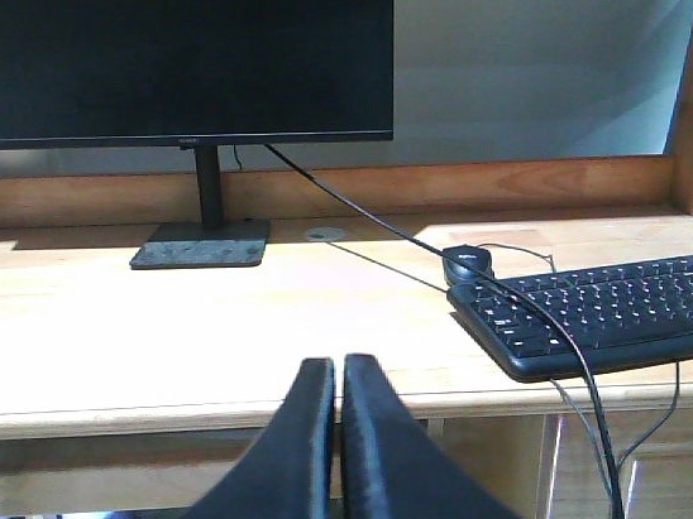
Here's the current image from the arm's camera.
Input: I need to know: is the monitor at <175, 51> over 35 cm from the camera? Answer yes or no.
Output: yes
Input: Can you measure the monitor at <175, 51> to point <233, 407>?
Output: ~45.7 cm
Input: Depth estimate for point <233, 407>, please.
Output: ~55.7 cm
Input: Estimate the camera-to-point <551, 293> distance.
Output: ~65.2 cm
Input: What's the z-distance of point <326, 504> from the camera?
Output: ~7.9 cm
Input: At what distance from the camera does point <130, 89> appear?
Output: ~78.0 cm
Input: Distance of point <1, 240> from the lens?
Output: ~91.7 cm
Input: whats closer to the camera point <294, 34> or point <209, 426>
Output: point <209, 426>
